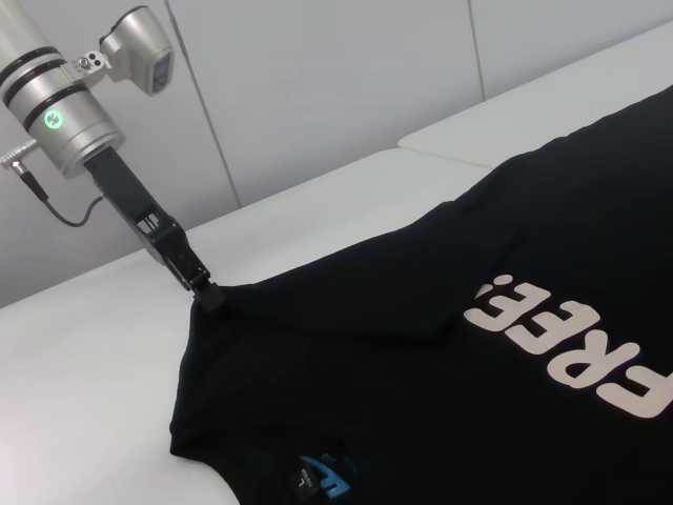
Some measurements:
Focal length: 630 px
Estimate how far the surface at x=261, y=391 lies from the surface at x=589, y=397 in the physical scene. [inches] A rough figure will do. 8 inches
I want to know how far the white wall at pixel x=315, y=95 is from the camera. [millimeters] 856 millimeters
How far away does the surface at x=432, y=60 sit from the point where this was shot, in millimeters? 913 millimeters
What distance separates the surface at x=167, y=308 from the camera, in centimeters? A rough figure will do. 59 centimeters
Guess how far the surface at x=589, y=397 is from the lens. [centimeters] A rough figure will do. 34 centimeters
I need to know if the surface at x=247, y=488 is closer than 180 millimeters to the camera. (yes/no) No
